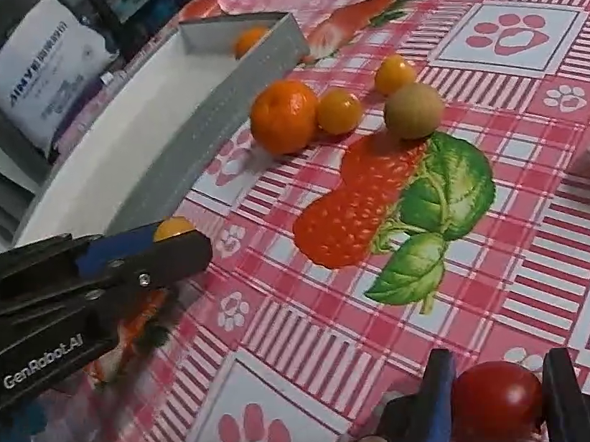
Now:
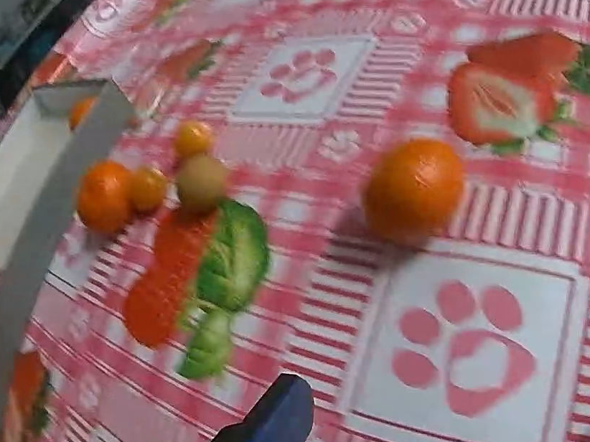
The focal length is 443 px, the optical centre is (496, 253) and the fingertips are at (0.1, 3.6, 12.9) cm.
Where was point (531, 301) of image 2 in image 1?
out of view
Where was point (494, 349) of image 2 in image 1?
out of view
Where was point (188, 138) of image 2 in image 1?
[392, 71]
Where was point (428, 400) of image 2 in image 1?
out of view
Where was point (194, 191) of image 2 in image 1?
[410, 115]
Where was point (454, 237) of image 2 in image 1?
out of view
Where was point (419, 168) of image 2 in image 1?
out of view
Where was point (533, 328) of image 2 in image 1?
out of view
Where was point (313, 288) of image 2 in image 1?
[545, 223]
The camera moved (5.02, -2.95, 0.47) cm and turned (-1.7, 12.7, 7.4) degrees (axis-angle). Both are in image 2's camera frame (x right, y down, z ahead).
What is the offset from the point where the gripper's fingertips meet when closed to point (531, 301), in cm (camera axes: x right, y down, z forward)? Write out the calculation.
Same point in image 1: out of view, so can't triangulate
Depth by eye ≈ 15.1 cm
Right of the camera = (x − centre x) × depth ÷ focal length = (531 − 496) × 15.1 ÷ 443 = 1.2 cm
Down from the camera = (y − centre y) × depth ÷ focal length = (301 − 253) × 15.1 ÷ 443 = 1.6 cm
Offset = (right, down, depth) − fingertips = (1.2, 1.6, 15.1) − (0.1, 3.6, 12.9) = (1.1, -2.0, 2.2) cm
Between the fingers? no
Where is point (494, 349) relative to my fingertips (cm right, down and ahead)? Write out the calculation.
Same point in image 1: out of view, so can't triangulate
Depth by eye ≈ 14.4 cm
Right of the camera = (x − centre x) × depth ÷ focal length = (494 − 496) × 14.4 ÷ 443 = -0.1 cm
Down from the camera = (y − centre y) × depth ÷ focal length = (349 − 253) × 14.4 ÷ 443 = 3.1 cm
Offset = (right, down, depth) − fingertips = (-0.1, 3.1, 14.4) − (0.1, 3.6, 12.9) = (-0.2, -0.5, 1.5) cm
Between the fingers? no
